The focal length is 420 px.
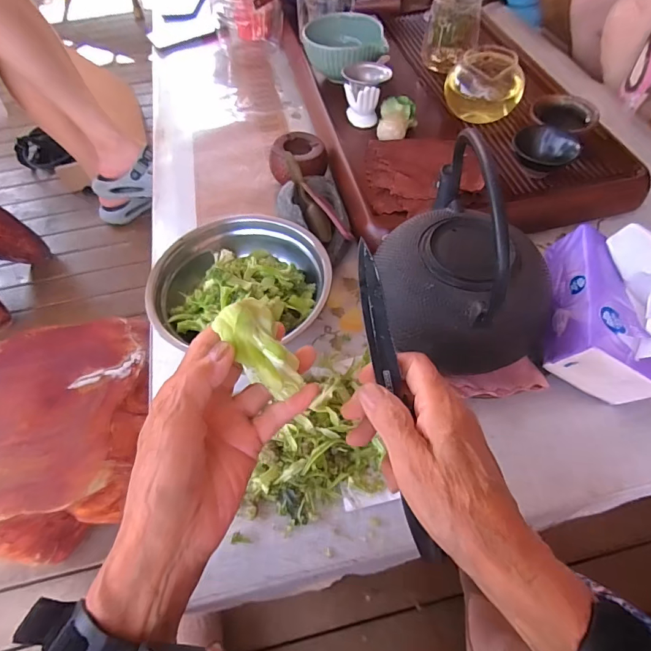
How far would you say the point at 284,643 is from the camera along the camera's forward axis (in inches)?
24.88

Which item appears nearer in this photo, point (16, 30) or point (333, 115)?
point (333, 115)

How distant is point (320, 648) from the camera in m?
0.63

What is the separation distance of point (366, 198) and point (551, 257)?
22.7 centimetres

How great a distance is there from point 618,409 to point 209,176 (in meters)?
0.60

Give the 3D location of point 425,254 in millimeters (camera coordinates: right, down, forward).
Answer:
(90, -64, 378)

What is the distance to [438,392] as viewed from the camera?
25.3cm

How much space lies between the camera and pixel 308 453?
0.38 m

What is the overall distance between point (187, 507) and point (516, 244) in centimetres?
33.4

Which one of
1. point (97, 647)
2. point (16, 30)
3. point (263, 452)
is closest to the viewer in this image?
point (97, 647)

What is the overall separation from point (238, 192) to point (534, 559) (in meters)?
0.57

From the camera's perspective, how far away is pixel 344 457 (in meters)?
0.40

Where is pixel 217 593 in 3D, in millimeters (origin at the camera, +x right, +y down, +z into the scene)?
(-91, 226, 356)

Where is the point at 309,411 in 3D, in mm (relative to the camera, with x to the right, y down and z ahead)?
(-15, 80, 395)

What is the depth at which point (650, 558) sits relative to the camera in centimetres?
67.7

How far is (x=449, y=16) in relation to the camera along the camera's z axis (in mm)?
647

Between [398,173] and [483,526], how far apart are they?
450 mm

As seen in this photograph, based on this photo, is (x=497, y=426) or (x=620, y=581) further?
(x=620, y=581)

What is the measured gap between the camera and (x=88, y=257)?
1106 mm

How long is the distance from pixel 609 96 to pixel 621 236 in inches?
19.55

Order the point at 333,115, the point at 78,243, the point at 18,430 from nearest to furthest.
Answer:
the point at 18,430, the point at 333,115, the point at 78,243

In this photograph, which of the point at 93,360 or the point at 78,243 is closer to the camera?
the point at 93,360

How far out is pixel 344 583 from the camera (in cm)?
66.2
